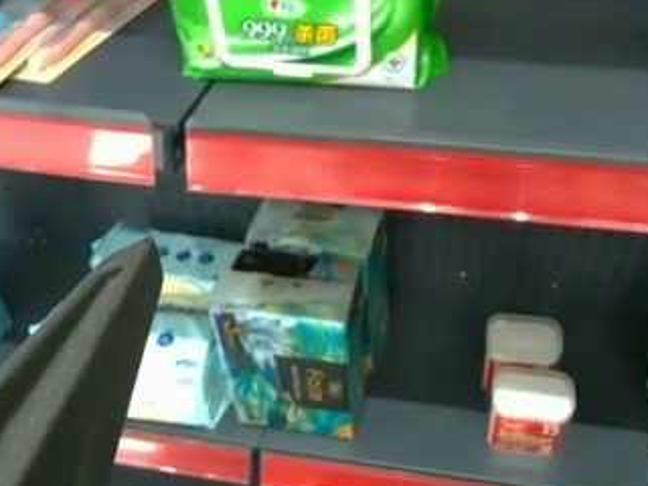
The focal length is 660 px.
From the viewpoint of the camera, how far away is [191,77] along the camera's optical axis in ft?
1.756

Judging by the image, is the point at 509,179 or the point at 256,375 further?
the point at 256,375

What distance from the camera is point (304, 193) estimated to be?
0.461 meters

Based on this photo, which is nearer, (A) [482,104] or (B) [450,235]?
(A) [482,104]

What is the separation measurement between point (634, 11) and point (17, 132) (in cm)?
53.2

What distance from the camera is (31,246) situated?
1.022 meters

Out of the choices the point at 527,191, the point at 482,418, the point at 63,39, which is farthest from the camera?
the point at 482,418

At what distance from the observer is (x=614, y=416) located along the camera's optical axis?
72.2 centimetres

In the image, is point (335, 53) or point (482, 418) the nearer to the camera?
point (335, 53)

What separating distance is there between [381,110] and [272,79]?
0.311ft

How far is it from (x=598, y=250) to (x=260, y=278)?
426 mm

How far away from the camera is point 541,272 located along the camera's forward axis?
0.831m

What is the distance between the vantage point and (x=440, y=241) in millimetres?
833

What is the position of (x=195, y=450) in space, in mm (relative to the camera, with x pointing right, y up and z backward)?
(-149, -241, -763)

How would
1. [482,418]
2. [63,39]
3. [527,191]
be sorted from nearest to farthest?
[527,191] < [63,39] < [482,418]

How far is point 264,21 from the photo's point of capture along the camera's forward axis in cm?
48.1

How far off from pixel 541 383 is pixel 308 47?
41.8 cm

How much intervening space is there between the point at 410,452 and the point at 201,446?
24.0cm

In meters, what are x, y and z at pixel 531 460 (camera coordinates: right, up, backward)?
(0.224, -0.236, -0.691)

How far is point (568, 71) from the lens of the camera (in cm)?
50.5

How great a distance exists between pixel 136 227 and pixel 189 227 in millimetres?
74

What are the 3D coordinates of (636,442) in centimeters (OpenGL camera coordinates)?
(34.3, -21.9, -69.4)

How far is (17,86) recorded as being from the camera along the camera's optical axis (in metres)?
0.536
